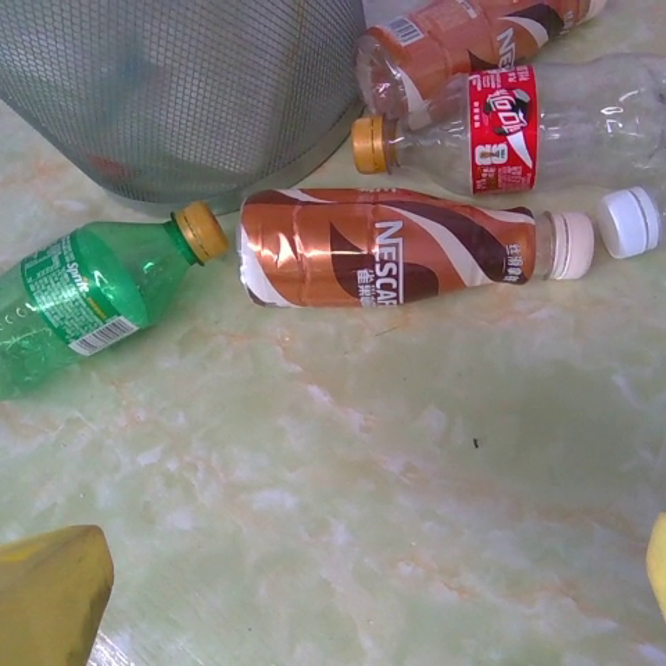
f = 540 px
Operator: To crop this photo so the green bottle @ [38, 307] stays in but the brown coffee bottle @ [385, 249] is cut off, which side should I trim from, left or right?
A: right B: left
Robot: A
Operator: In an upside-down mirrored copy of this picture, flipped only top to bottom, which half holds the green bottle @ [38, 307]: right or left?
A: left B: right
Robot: A
